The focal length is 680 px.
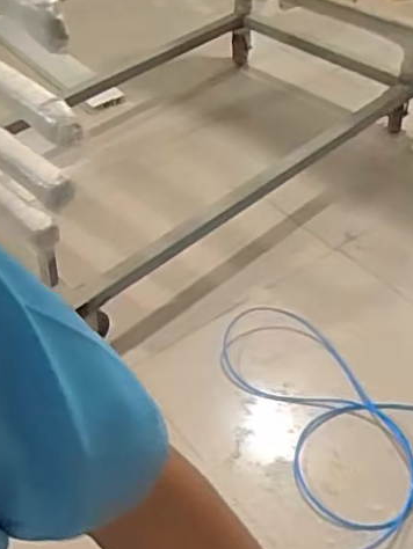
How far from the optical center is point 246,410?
182.1cm

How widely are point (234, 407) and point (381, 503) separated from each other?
419 millimetres

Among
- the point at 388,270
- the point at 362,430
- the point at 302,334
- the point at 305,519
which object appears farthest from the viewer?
the point at 388,270

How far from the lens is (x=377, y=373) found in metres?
1.967

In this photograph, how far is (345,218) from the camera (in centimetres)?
235.3

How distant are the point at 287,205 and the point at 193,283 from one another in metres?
0.464

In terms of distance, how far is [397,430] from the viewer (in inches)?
70.20

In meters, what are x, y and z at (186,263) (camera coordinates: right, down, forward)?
(-0.070, -0.038, 2.239)

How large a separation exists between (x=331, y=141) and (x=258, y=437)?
1054 mm

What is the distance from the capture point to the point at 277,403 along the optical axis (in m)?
1.840

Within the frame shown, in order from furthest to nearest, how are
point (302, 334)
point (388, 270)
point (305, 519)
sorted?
point (388, 270) → point (302, 334) → point (305, 519)

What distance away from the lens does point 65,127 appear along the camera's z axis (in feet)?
4.192

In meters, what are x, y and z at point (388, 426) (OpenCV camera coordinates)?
(0.456, 0.385, 1.789)

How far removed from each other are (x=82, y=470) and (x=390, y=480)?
1495 mm

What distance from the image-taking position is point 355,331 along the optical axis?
6.841ft

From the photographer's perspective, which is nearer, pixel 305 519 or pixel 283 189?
pixel 305 519

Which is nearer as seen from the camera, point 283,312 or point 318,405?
point 318,405

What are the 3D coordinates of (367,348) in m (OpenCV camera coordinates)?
(0.464, 0.213, 2.040)

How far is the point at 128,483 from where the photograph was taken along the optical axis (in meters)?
0.330

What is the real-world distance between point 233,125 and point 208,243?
0.742 meters

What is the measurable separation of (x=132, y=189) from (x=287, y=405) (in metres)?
1.002

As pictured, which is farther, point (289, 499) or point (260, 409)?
point (260, 409)

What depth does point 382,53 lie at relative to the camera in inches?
105.28
